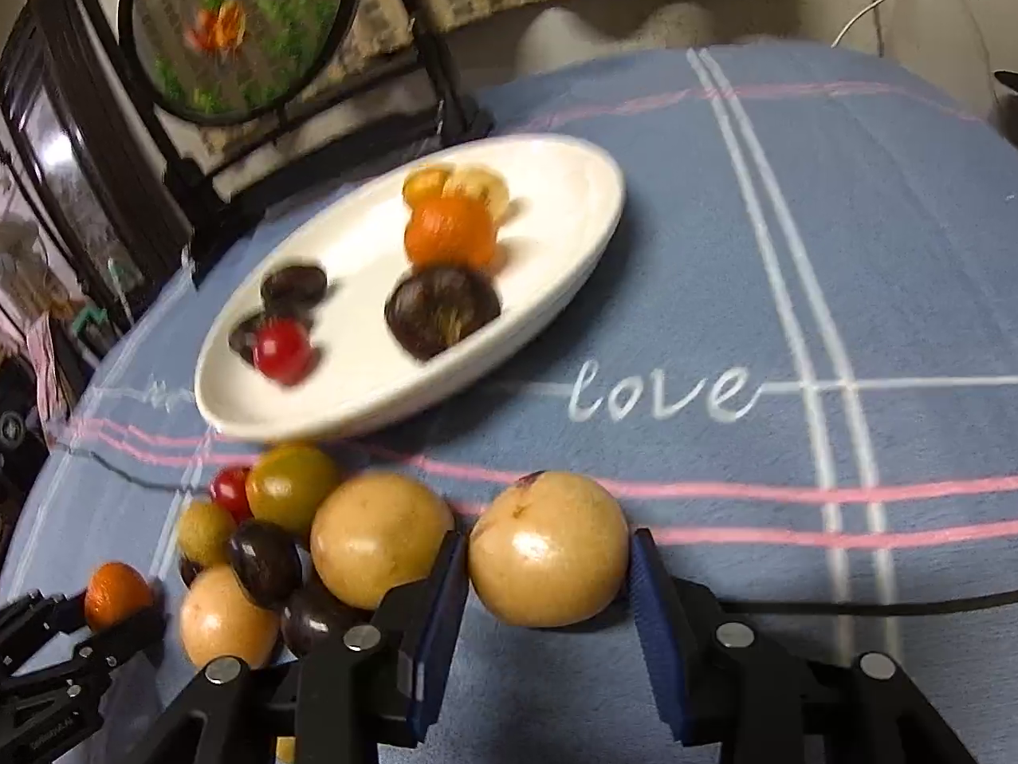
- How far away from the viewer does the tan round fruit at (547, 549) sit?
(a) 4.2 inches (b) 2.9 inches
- a
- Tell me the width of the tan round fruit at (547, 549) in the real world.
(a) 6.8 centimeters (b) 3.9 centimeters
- b
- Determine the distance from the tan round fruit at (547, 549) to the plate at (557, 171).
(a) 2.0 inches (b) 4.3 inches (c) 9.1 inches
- c
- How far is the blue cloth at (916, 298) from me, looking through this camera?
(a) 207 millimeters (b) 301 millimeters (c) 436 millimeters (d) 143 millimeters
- d
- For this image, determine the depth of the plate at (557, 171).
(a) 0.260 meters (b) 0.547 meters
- a
